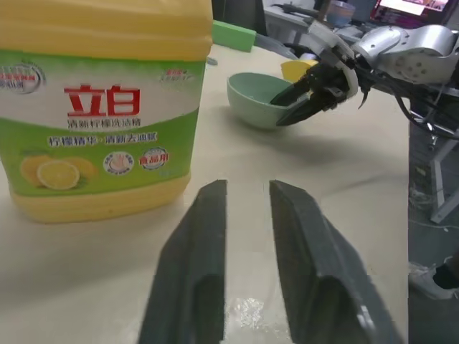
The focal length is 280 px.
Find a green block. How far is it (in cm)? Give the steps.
Position in the image: (234, 37)
Opposite edges: (229, 47), (235, 25)
Span in the image = sqrt((235 - 229)^2 + (47 - 25)^2) = 23 px
True span: about 6.3 cm
Depth = focal length * true span / span in the image = 280 * 6.3 / 23 = 76.7 cm
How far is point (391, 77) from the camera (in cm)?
37.8
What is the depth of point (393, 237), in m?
0.312
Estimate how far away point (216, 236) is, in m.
0.065
